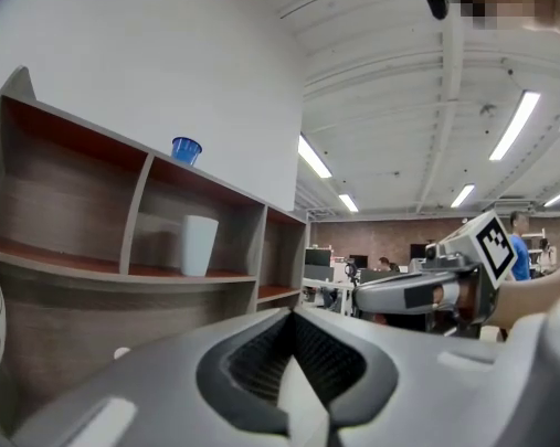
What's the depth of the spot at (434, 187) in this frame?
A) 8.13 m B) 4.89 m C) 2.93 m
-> C
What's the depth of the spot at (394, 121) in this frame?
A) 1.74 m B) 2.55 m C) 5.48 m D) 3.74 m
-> A
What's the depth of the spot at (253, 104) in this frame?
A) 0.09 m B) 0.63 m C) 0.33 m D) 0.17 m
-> B
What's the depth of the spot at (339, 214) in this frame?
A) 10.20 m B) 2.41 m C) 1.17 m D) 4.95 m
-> D
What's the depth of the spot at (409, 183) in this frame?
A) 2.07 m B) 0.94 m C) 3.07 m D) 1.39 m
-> C
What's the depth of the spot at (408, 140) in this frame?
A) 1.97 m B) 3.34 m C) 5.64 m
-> A
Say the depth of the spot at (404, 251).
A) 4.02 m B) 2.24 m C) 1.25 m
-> A
